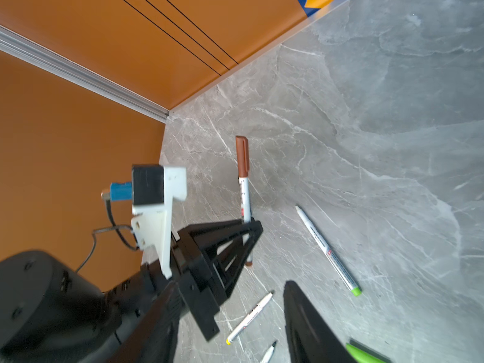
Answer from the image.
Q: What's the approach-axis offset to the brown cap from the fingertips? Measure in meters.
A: 0.14 m
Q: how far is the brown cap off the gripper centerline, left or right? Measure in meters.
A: 0.01 m to the right
